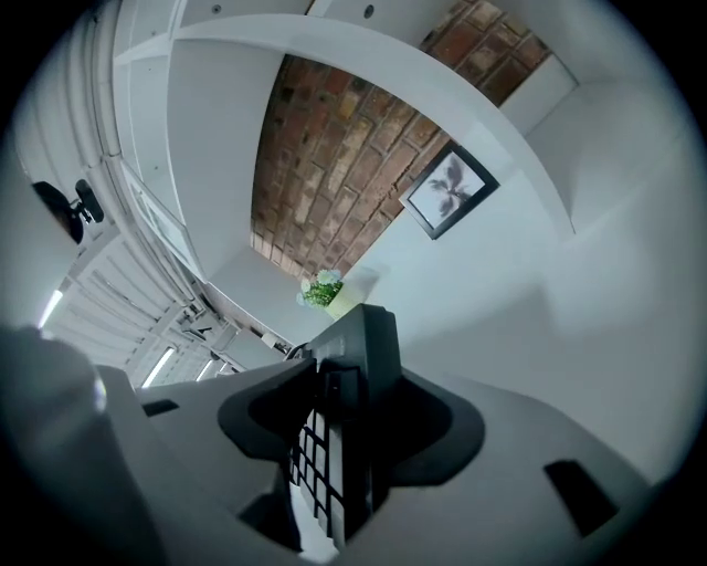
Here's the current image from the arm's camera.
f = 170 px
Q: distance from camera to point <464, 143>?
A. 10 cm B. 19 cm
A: B
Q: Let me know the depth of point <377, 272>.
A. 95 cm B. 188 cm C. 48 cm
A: C
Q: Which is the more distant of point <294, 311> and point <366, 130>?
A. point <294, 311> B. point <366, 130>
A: A
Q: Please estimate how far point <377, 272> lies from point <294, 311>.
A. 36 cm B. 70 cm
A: A
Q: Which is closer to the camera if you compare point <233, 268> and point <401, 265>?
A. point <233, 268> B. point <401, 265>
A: B
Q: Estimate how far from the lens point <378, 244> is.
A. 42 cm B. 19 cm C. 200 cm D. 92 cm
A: A
